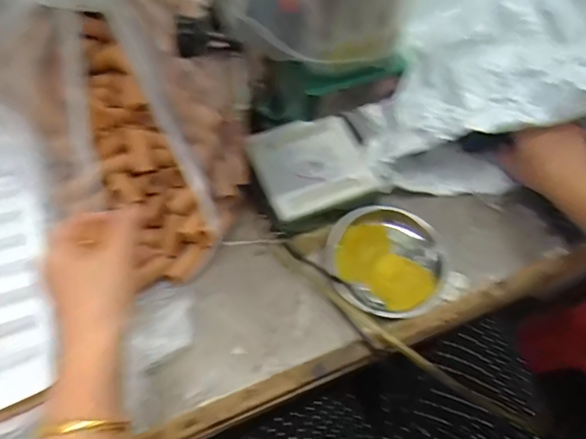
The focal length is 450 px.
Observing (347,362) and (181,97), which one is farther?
(181,97)

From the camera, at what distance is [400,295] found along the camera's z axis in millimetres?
493

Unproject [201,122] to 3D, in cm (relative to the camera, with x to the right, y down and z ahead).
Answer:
(-10.2, -10.9, 49.9)

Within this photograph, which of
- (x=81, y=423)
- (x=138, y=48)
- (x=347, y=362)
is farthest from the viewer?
(x=138, y=48)

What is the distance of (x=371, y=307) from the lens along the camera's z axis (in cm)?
46.7

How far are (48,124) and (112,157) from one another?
0.07m

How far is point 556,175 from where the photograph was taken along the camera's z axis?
448 mm

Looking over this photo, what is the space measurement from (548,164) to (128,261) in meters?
0.41

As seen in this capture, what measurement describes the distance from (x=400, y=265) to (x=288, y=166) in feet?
0.56

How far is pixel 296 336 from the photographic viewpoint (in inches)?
18.16

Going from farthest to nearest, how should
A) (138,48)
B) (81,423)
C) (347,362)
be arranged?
1. (138,48)
2. (347,362)
3. (81,423)

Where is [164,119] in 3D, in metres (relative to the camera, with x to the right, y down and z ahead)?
(-0.138, -0.107, 0.478)

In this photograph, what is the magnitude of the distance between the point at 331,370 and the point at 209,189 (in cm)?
22.1

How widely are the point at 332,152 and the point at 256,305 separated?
19.4 centimetres

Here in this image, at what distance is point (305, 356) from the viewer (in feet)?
1.49

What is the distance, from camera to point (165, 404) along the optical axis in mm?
424

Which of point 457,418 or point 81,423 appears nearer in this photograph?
point 81,423

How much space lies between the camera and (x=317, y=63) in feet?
1.08

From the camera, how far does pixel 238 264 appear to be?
0.49m

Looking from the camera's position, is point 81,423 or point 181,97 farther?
point 181,97

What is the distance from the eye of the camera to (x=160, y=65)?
49.2 centimetres

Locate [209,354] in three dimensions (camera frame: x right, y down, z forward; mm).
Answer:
(-83, 135, 446)

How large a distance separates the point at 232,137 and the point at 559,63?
35.3 centimetres
